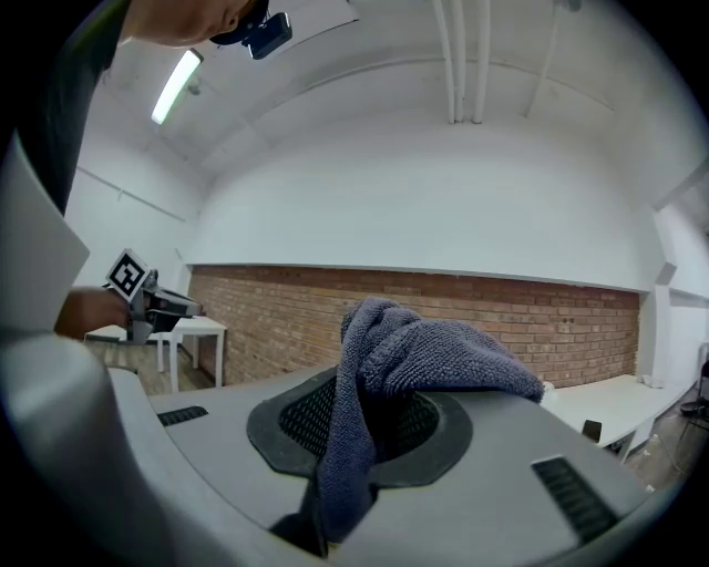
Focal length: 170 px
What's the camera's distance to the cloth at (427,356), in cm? 7.7 cm.
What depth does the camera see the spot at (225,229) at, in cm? 161.6 cm.
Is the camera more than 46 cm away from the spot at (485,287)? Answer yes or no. Yes.
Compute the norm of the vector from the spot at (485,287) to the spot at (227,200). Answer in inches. 113.5 in.
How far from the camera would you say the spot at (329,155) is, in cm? 122.9 cm.
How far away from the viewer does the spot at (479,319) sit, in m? 0.825 m.
